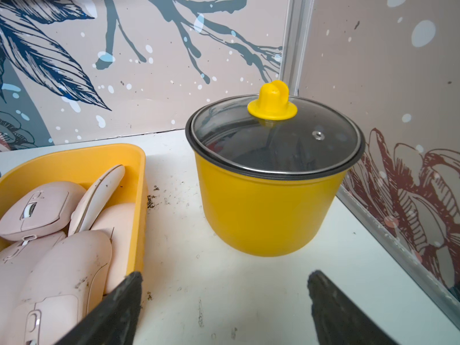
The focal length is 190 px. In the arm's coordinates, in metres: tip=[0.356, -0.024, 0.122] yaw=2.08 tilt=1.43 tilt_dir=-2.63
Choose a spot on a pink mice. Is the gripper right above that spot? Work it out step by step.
Pink mice: at (37, 209)
Spot straight below the gripper: below the picture
Gap right in the picture ≈ -0.202 m
Gap up in the picture ≈ 0.096 m
Picture right, in the arm's axes = (cos(yaw), sin(yaw)) = (cos(2.08), sin(2.08)) = (-0.487, 0.873)
Picture up, in the arm's axes = (-sin(yaw), cos(yaw)) = (-0.873, -0.487)
Move = gap right × picture right + gap up × picture up = -0.202 × (-0.487, 0.873) + 0.096 × (-0.873, -0.487) = (0.015, -0.223) m
New position = tip + move = (0.356, -0.024) + (0.015, -0.223) = (0.371, -0.247) m
Length of the move = √(0.015² + (-0.223)²) = 0.224 m
Lined up (within 0.02 m)? 0.224 ≥ 0.02, so no
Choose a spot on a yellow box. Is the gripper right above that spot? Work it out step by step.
Yellow box: at (70, 157)
Spot straight below the gripper: below the picture
Gap right in the picture ≈ -0.224 m
Gap up in the picture ≈ 0.186 m
Picture right, in the arm's axes = (cos(yaw), sin(yaw)) = (cos(2.08), sin(2.08)) = (-0.487, 0.873)
Picture up, in the arm's axes = (-sin(yaw), cos(yaw)) = (-0.873, -0.487)
Move = gap right × picture right + gap up × picture up = -0.224 × (-0.487, 0.873) + 0.186 × (-0.873, -0.487) = (-0.053, -0.286) m
New position = tip + move = (0.356, -0.024) + (-0.053, -0.286) = (0.303, -0.310) m
Length of the move = √((-0.053)² + (-0.286)²) = 0.291 m
Lined up (within 0.02 m)? 0.291 ≥ 0.02, so no
